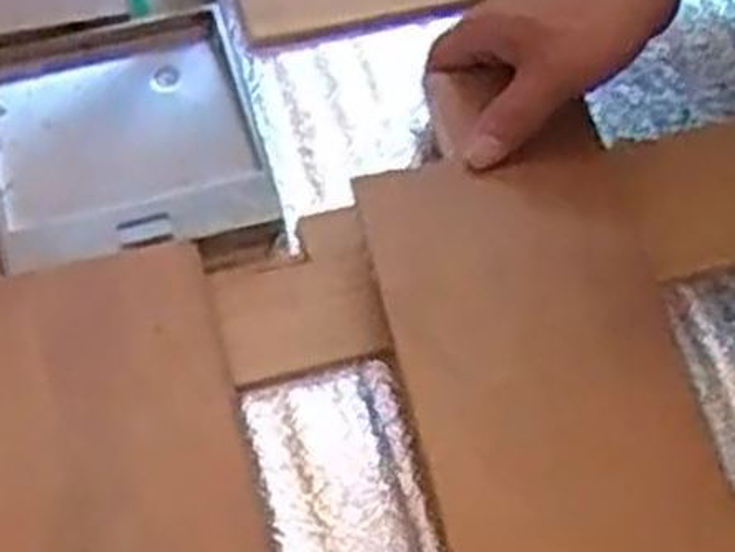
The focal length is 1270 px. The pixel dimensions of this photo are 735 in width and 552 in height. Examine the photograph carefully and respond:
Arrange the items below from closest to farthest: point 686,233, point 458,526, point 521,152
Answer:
point 458,526
point 521,152
point 686,233

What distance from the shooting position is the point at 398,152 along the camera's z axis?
0.68 meters

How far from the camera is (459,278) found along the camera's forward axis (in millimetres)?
602

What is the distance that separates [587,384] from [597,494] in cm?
5.0

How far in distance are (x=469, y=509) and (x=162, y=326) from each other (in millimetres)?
165

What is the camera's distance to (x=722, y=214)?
2.450ft

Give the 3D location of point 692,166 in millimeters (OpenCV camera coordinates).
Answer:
(189, -64, 738)

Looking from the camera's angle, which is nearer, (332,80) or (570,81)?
(570,81)

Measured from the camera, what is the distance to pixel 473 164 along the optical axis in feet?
2.09

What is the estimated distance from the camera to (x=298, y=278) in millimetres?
642

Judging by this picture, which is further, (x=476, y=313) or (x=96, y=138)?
(x=96, y=138)

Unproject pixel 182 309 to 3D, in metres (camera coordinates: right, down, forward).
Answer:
(-0.088, 0.016, 0.607)

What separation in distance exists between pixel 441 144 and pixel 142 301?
6.72 inches

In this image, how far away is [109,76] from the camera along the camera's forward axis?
68.5 centimetres

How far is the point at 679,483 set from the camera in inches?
22.18

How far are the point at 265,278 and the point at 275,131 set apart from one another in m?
0.09

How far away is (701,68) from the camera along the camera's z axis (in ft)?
2.37

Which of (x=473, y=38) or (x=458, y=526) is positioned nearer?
(x=458, y=526)

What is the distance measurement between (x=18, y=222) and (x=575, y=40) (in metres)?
0.28

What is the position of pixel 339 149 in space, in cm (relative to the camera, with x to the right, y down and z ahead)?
(-1.5, -6.9, 68.8)

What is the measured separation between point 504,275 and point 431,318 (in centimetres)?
4.1

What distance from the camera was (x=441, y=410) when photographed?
1.916 ft

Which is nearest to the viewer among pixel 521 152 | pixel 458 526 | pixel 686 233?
pixel 458 526
